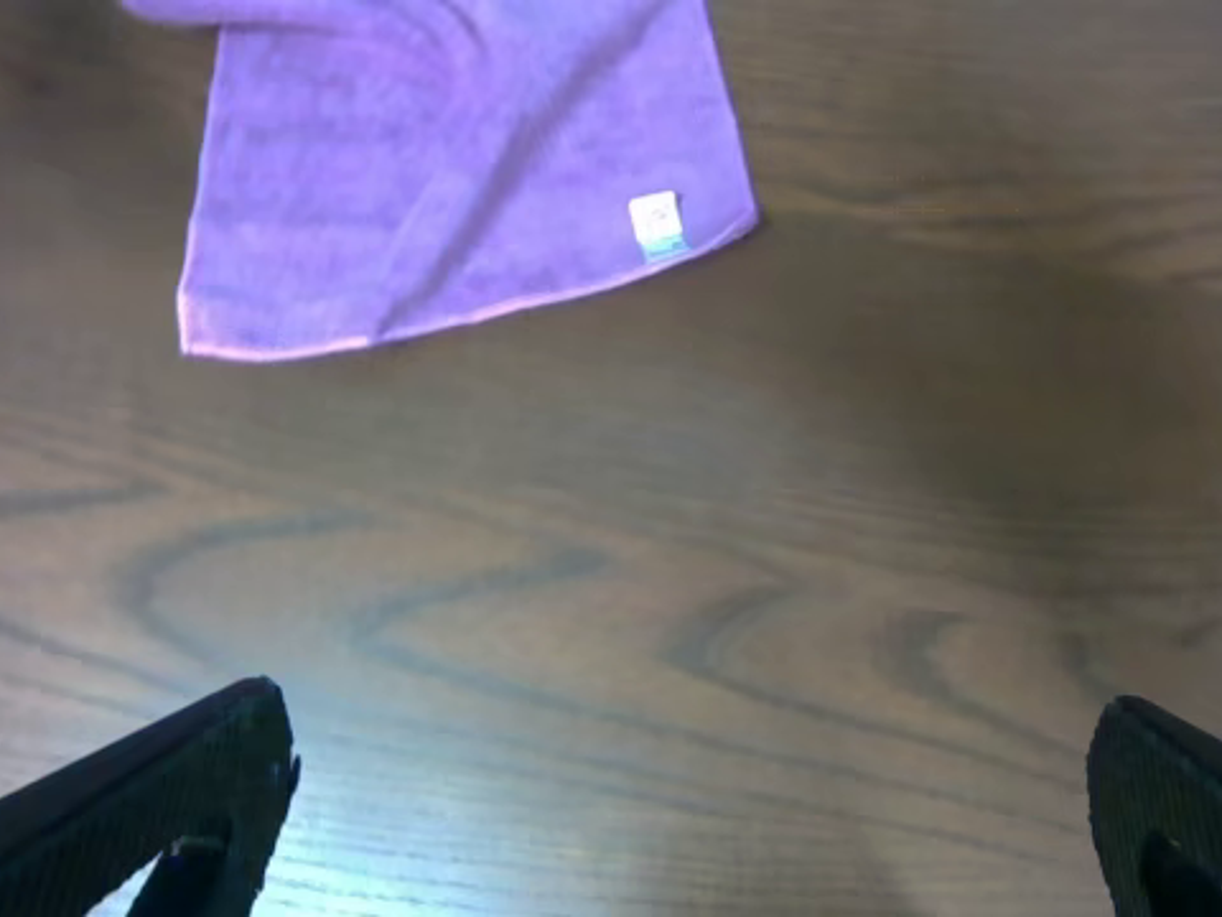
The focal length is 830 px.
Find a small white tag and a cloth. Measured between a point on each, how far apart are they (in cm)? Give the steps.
Small white tag: pixel (655, 212), depth ~ 39.9 cm
Cloth: pixel (446, 136), depth ~ 40.2 cm
Gap in the image plane ~ 10.9 cm
Depth gap = 40.2 - 39.9 = 0.3 cm
Total distance = sqrt(gap in the image plane**2 + depth gap**2) = sqrt(10.9**2 + 0.3**2) = 10.9 cm
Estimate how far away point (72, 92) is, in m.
0.397
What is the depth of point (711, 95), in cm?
41.7
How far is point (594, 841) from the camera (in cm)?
33.3
